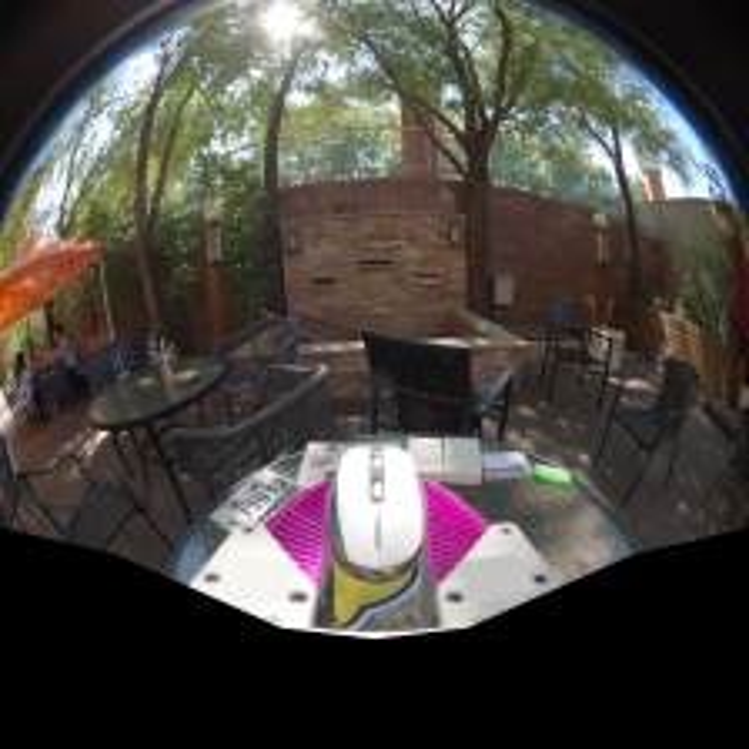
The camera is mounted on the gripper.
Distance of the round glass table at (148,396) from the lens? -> approximately 95 centimetres
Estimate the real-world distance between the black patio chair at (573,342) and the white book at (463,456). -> approximately 377 centimetres
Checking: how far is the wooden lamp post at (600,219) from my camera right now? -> approximately 264 centimetres
